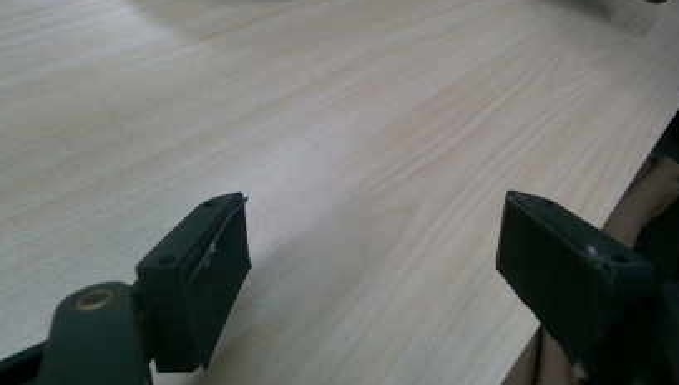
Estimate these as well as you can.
What's the depth to pixel [326, 9]? In inches, please.
8 in
What's the depth to pixel [520, 72]? In inches, please.
9 in
What's the depth to pixel [585, 42]? In inches, please.
10 in
